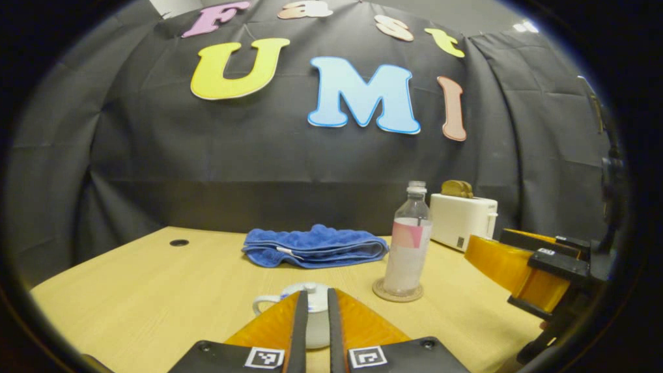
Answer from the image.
The spot at pixel x=307, y=265 nearer to the lens than the spot at pixel x=402, y=201? -> Yep
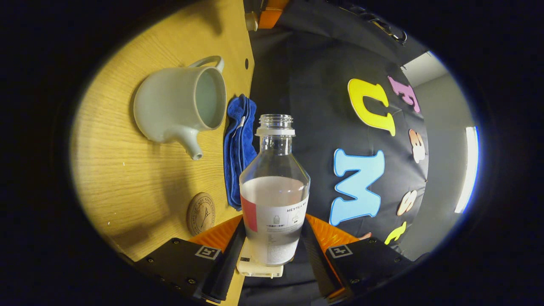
The spot at pixel x=249, y=108 nearer to the lens than the open teapot at x=180, y=104? -> Nope
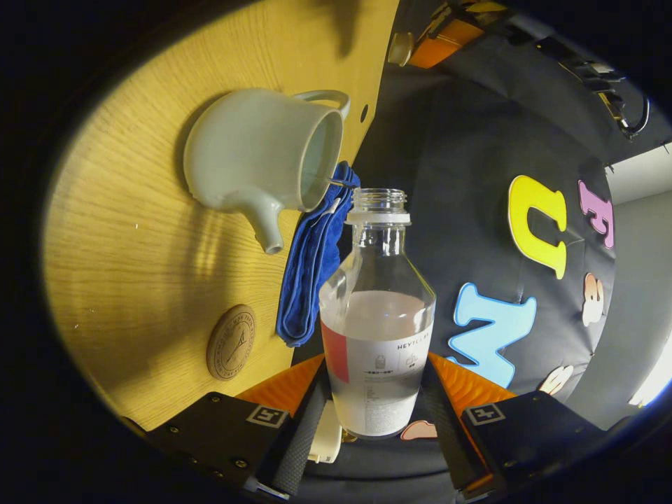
The coaster at x=231, y=341 nearer to the lens than the blue cloth at x=313, y=280? -> Yep
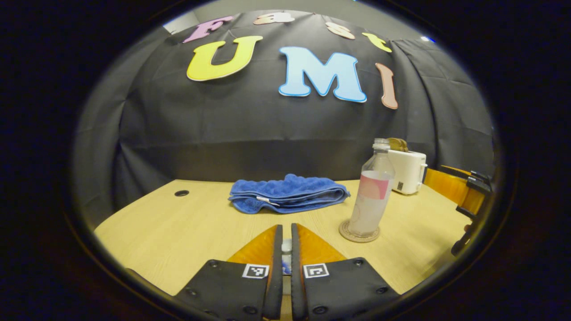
The spot at pixel x=361, y=98 nearer to the lens than the coaster at x=357, y=238? -> Nope
